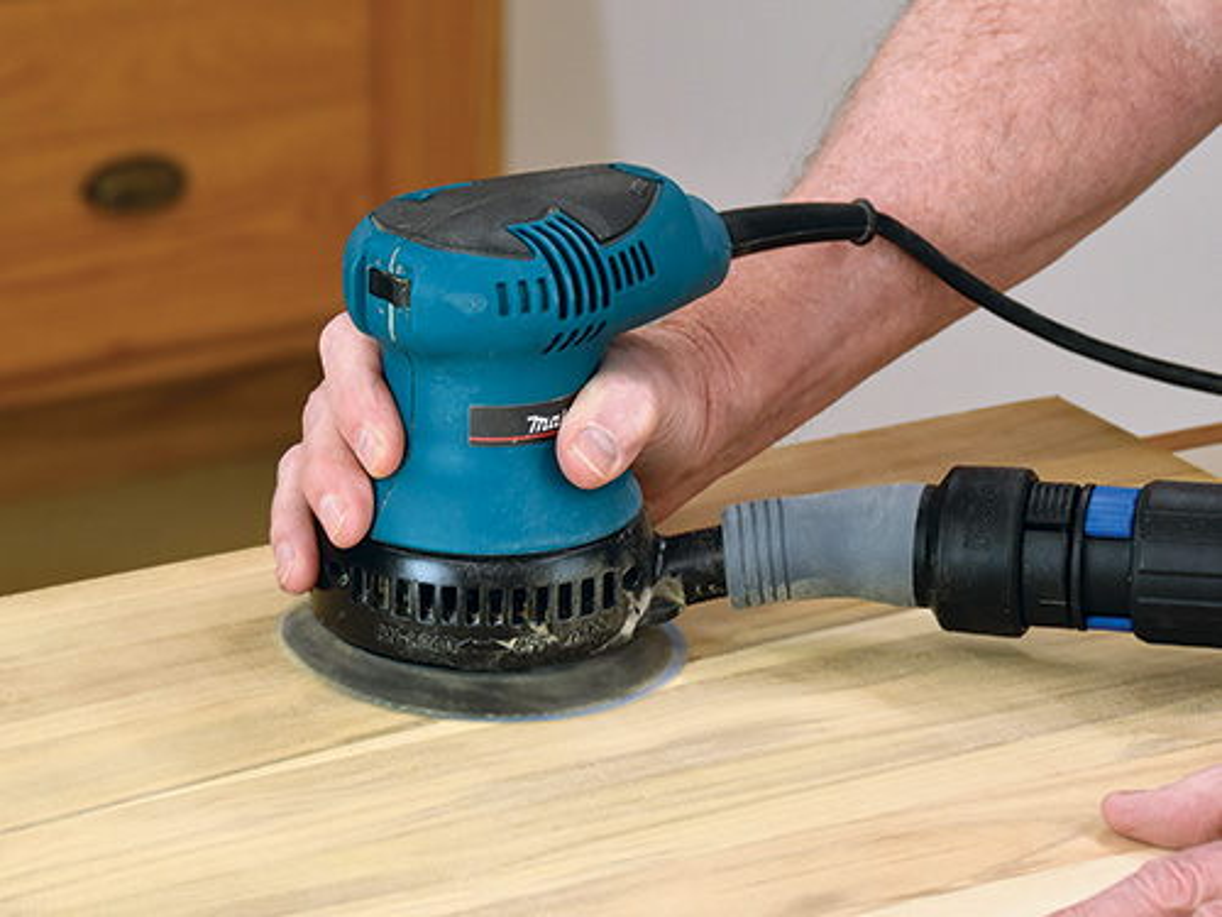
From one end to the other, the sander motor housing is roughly 152 mm.
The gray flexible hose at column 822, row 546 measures 32 mm across.
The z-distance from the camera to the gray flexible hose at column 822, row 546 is 873 mm.
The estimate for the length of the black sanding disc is 116 mm.
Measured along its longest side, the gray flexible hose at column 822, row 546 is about 59 mm.
